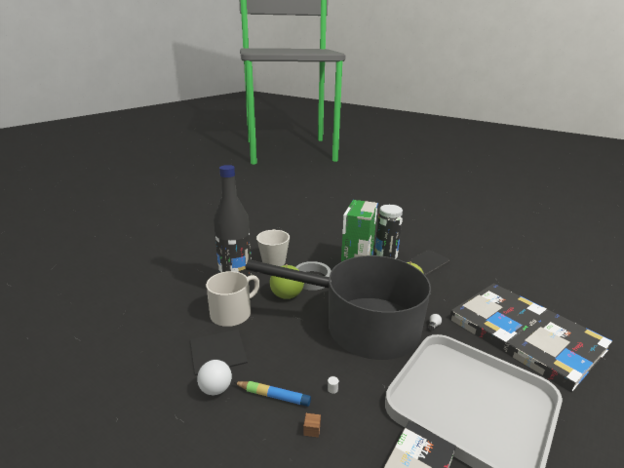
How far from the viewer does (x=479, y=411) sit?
2.187 ft

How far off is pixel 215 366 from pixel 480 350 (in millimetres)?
486

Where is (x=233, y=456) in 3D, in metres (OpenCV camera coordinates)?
(-0.115, 0.327, 0.594)

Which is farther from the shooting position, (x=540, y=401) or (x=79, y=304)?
(x=79, y=304)

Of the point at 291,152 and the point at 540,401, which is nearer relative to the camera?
the point at 540,401

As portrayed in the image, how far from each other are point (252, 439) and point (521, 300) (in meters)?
0.65

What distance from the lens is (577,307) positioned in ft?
3.04

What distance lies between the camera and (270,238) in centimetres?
108.6

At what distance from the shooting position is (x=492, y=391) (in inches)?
27.75

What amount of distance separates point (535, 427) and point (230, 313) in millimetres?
575

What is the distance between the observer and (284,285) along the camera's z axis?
0.90 metres

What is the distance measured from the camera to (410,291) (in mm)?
876

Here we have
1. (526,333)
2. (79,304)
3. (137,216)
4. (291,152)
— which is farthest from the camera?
(291,152)

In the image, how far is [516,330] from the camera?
81.8cm

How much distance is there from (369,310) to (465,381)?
0.21 meters

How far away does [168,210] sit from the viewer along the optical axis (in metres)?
1.37

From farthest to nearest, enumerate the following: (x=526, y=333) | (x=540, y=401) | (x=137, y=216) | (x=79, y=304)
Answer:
(x=137, y=216) → (x=79, y=304) → (x=526, y=333) → (x=540, y=401)

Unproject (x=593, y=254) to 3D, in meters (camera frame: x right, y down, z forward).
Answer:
(0.795, 0.059, 1.145)

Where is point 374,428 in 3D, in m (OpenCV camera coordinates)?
(0.099, 0.307, 0.640)

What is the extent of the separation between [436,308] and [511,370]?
213mm

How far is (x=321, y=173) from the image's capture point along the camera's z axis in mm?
1743

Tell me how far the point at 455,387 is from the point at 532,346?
0.19 meters

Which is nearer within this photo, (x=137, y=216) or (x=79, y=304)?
(x=79, y=304)
